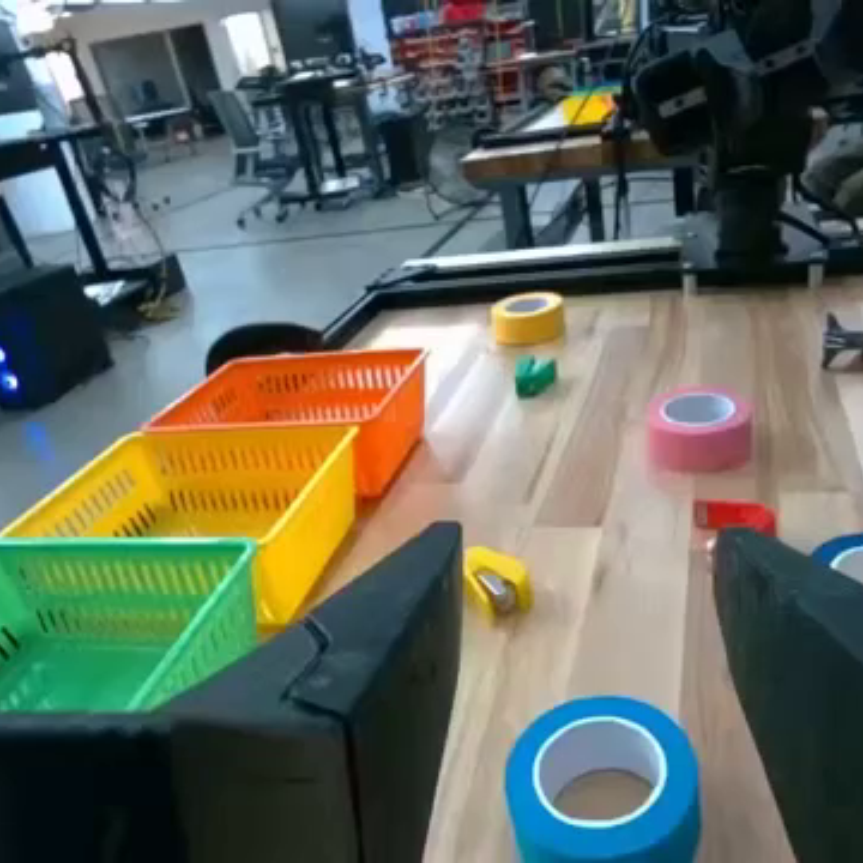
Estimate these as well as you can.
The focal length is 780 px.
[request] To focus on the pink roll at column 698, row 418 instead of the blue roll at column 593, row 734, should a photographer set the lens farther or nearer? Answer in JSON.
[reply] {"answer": "farther"}
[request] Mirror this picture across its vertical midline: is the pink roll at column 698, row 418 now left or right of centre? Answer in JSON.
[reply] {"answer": "left"}
